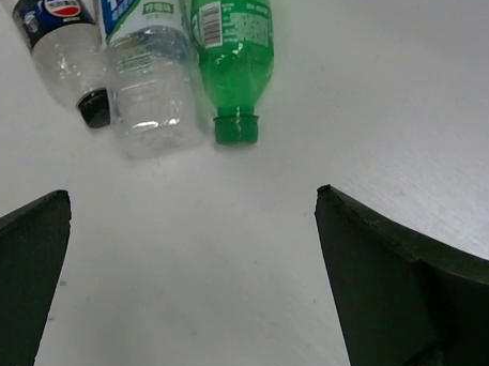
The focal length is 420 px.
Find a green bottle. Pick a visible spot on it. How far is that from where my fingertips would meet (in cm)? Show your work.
Where the fingertips would meet: at (192, 198), depth ≈ 14.9 cm
Green bottle: at (231, 44), depth ≈ 27.3 cm
Ahead = object depth - fingertip depth = 27.3 - 14.9 = 12.4 cm
Right of the fingertips ≈ 2.1 cm
Down from the fingertips ≈ -8.3 cm
Distance = √(ahead² + right² + down²) = √(12.4² + 2.1² + (-8.3)²) = 15.1 cm
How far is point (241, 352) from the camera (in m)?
0.274
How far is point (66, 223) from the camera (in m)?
0.146
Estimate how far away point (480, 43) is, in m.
0.286
